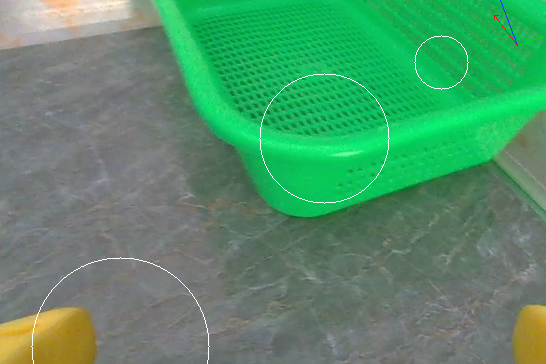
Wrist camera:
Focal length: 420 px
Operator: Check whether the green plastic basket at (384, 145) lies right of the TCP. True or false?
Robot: true
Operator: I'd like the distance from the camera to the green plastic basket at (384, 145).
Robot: 7.6 inches
